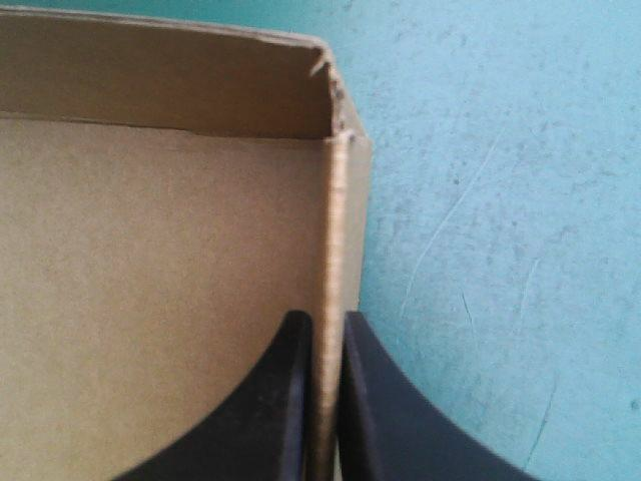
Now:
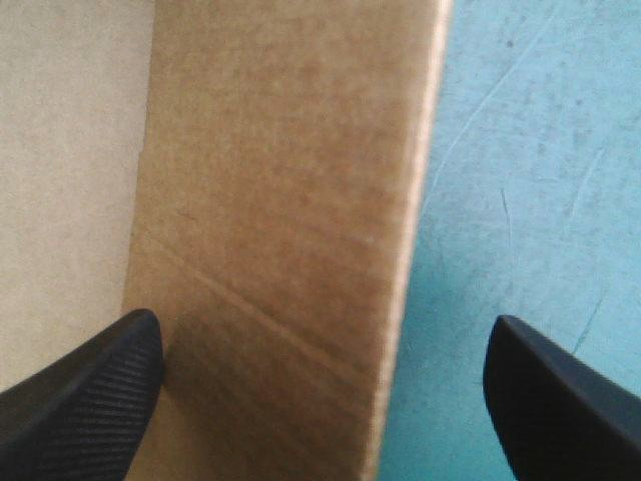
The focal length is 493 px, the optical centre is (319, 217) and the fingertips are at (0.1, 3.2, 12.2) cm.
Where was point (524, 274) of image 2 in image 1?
[488, 365]
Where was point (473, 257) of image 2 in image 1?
[445, 352]
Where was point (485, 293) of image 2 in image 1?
[458, 384]
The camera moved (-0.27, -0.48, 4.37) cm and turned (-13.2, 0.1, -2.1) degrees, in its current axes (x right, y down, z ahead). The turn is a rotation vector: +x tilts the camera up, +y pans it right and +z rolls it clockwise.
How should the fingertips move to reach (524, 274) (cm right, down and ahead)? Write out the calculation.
In image 1: (488, 365)
Lens distortion: small
Without the rotation = (488, 365) rotated by (13.2, -0.1, 2.1) degrees = (477, 253)
Parallax in x = 477 - 524 = -47 px
Pixels from centre = 477 - 319 = 158 px
Depth = (focal length × move right - pixels from centre × move ahead) / parallax = (493 × (-0.27) - 158 × 4.37) / (-47) = (-133.11 - 690.46) / (-47) = -823.57 / (-47) = 17.5 cm
Right of the camera = (x - centre x) × depth / focal length = (524 - 319) × 17.5 / 493 = 7.3 cm
Down from the camera = (y - centre y) × depth / focal length = (274 - 217) × 17.5 / 493 = 2.0 cm
From the fingertips = (right, down, depth) - fingertips = (7.3, 2.0, 17.5) - (0.1, 3.2, 12.2) = (7.2, -1.2, 5.3) cm
If I closed now, would that point be between the fingertips? no
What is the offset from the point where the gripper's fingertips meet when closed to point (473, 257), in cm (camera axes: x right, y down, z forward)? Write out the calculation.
In image 1: (445, 352)
Lens distortion: small
Without the rotation = (445, 352) rotated by (13.2, -0.1, 2.1) degrees = (437, 239)
Parallax in x = 437 - 473 = -36 px
Pixels from centre = 437 - 319 = 118 px
Depth = (focal length × move right - pixels from centre × move ahead) / parallax = (493 × (-0.27) - 118 × 4.37) / (-36) = (-133.11 - 515.66) / (-36) = -648.77 / (-36) = 18.0 cm
Right of the camera = (x - centre x) × depth / focal length = (473 - 319) × 18.0 / 493 = 5.6 cm
Down from the camera = (y - centre y) × depth / focal length = (257 - 217) × 18.0 / 493 = 1.5 cm
From the fingertips = (right, down, depth) - fingertips = (5.6, 1.5, 18.0) - (0.1, 3.2, 12.2) = (5.5, -1.7, 5.8) cm
If I closed now, would that point be between the fingertips? no
